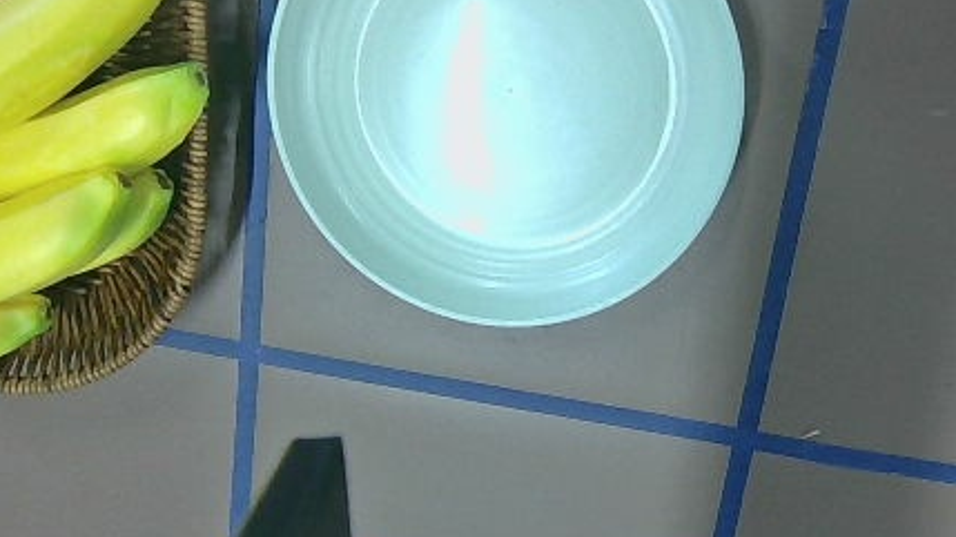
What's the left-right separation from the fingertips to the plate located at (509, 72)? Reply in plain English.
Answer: 5.0 cm left.
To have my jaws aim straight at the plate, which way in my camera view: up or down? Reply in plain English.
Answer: I'd say up.
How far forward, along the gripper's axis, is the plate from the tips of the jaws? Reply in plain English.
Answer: Estimated 29.5 cm.
